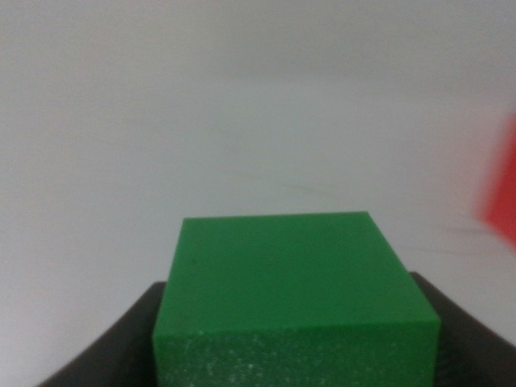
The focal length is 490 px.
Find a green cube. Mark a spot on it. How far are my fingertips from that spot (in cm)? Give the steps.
Where the fingertips would meet: at (295, 312), depth ≈ 11.9 cm
Green cube: at (295, 306), depth ≈ 8.5 cm
Ahead = object depth - fingertip depth = 8.5 - 11.9 = -3.4 cm
Right of the fingertips ≈ -0.1 cm
Down from the fingertips ≈ -0.9 cm
Straight-line distance = sqrt(ahead^2 + right^2 + down^2) = sqrt((-3.4)^2 + (-0.1)^2 + (-0.9)^2) = 3.5 cm
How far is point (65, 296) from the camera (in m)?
0.22
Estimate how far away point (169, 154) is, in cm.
20.3
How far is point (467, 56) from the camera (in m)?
0.20
